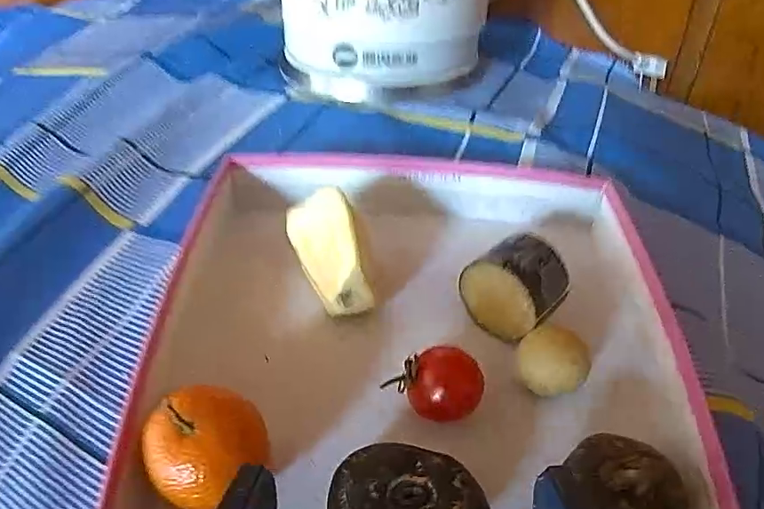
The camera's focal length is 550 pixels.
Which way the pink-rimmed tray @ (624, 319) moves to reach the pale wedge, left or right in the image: left.
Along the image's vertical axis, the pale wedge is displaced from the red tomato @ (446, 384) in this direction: up.
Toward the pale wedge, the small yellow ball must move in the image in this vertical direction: up.
